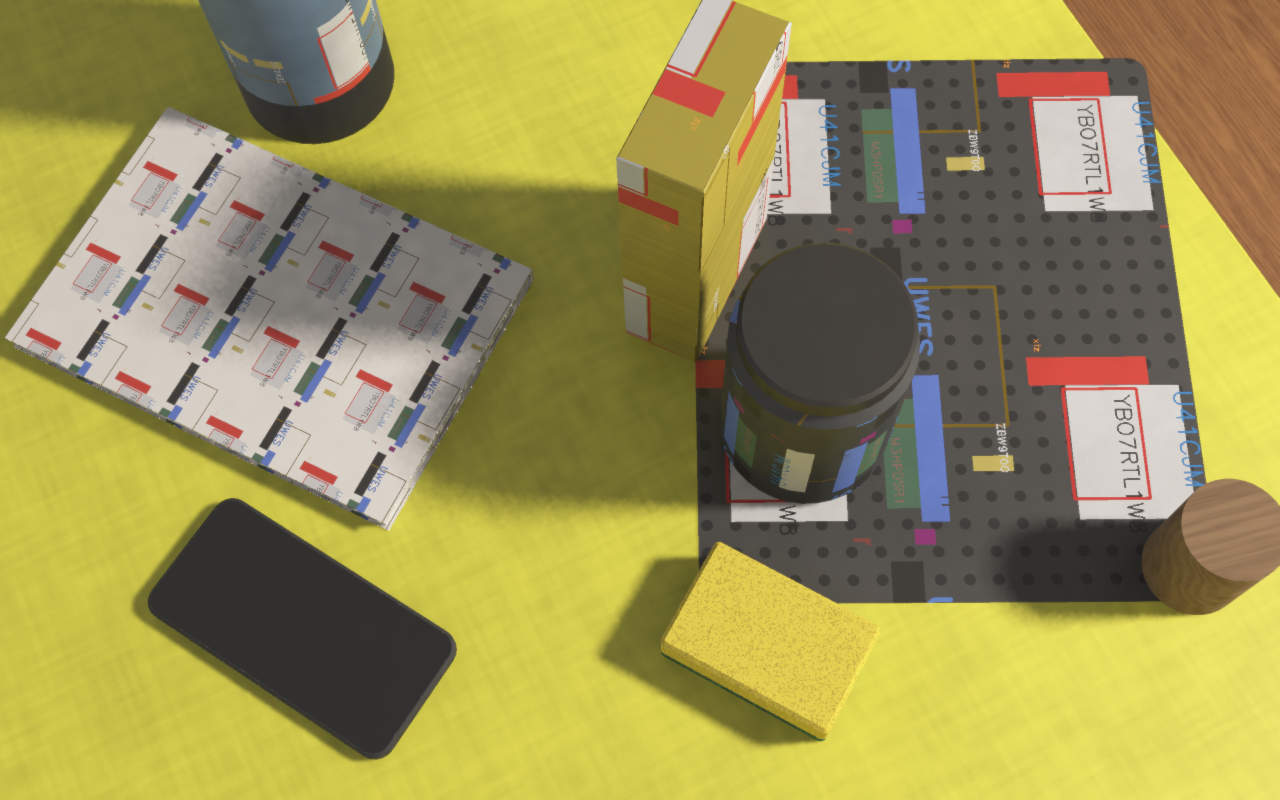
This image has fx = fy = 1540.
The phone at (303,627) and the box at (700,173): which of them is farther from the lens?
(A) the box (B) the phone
(B)
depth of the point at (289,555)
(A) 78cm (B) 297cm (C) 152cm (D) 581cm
(A)
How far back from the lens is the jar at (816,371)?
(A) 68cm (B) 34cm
(A)
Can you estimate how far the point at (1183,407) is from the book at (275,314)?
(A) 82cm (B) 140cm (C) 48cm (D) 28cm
(C)
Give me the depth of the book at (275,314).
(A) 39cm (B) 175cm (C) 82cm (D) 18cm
(C)
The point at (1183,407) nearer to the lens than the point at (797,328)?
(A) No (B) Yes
(A)
